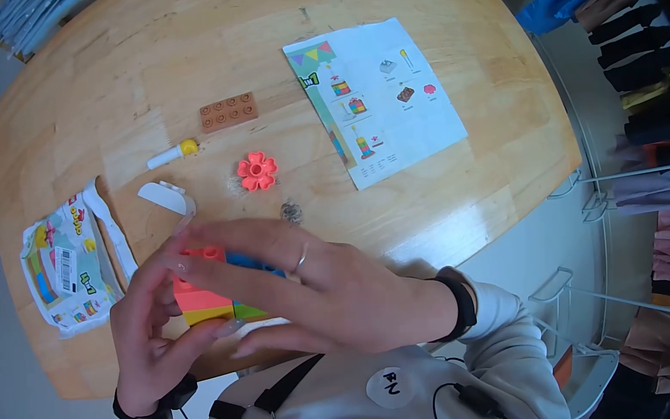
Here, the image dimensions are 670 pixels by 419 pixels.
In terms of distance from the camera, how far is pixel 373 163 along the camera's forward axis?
29.7cm

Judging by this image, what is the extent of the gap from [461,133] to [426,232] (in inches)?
5.80

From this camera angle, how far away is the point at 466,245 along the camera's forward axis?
31.7 centimetres

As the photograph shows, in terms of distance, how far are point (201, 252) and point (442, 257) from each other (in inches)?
10.86

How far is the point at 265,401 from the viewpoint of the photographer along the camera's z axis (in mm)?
175

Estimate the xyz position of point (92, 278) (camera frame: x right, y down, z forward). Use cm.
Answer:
(-29.0, 8.4, 21.1)

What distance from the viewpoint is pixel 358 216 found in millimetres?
292

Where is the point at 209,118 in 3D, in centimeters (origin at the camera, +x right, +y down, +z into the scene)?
(-13.8, -10.2, 25.8)

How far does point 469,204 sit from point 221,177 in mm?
308

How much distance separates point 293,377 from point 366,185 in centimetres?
21.3

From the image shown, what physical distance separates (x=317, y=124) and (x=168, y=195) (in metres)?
0.18

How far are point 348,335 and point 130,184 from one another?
29.2cm

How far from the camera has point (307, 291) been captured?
124 millimetres

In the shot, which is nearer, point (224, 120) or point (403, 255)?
point (224, 120)

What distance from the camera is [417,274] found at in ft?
1.00

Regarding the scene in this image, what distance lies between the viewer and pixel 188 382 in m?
0.20

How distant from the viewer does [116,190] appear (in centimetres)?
24.3

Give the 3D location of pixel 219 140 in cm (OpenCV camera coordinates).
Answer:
(-12.8, -7.9, 27.0)

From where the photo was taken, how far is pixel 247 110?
266 mm
